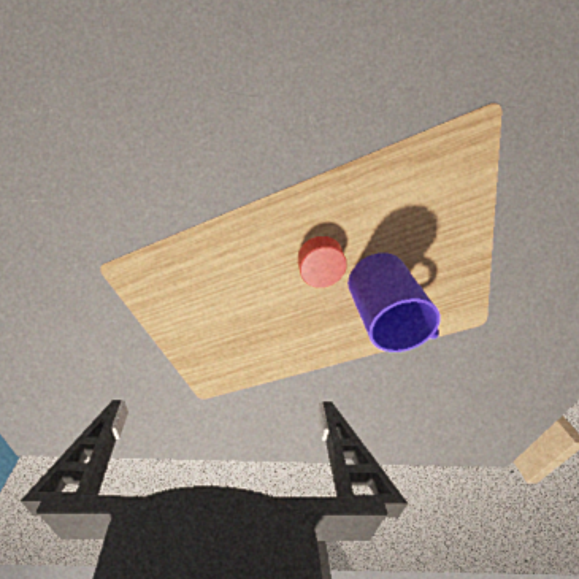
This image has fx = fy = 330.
[request] How far is the mug at (387, 289) beyond where the jaws currently end, along the gripper axis? Reply in plain English.
[reply] The mug at (387, 289): 20.7 cm.
[request] Estimate the camera's range to the cylinder at (321, 262). Reply in plain English.
[reply] Depth: 38.5 cm.
[request] Give me the depth of the point at (54, 318). Reply in plain English.
[reply] Depth: 47.9 cm.
[request] What distance lies between the point at (69, 111) and the tips of the gripper? Reply in plain English.
[reply] It measures 33.7 cm.
